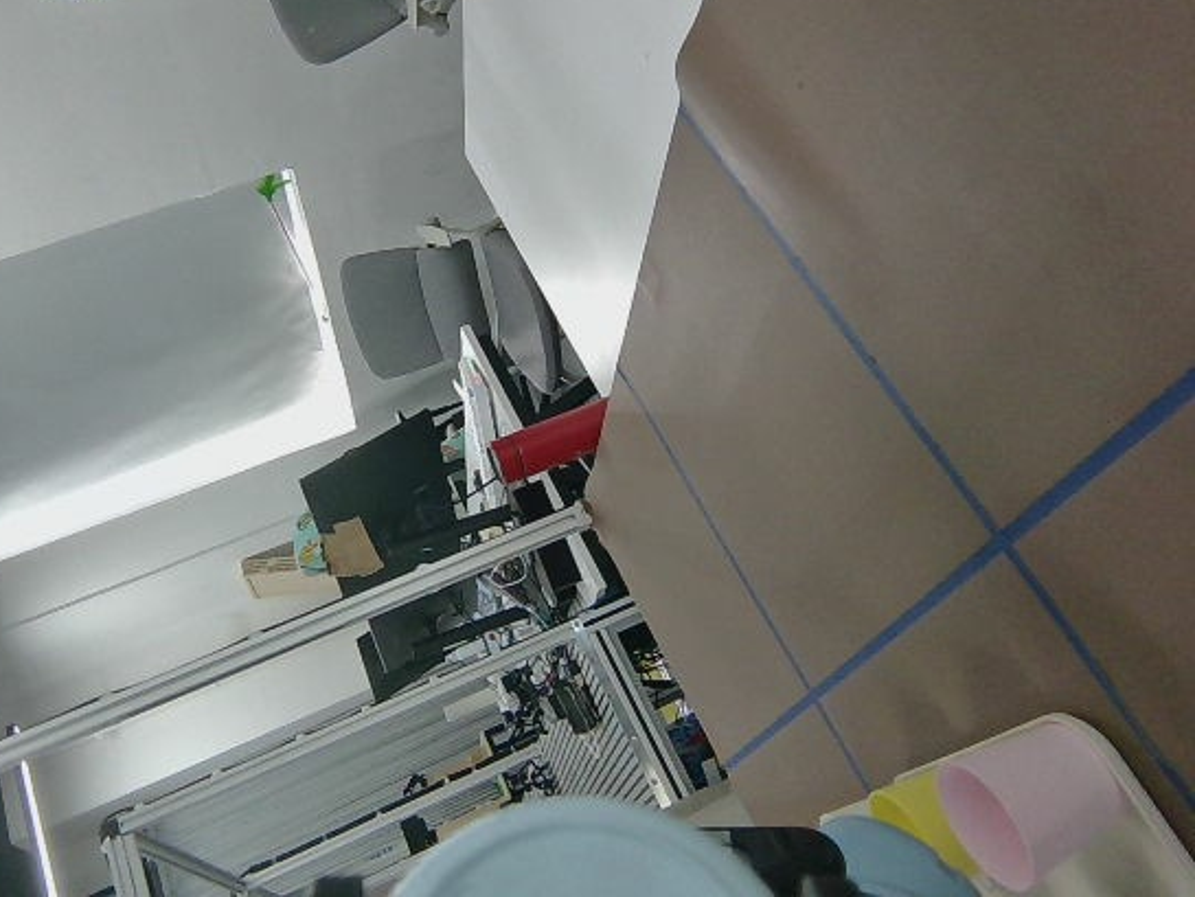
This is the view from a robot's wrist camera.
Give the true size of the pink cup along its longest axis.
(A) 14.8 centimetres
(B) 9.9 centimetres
(B) 9.9 centimetres

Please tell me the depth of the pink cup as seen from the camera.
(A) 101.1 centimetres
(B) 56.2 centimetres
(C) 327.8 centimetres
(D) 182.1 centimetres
(B) 56.2 centimetres

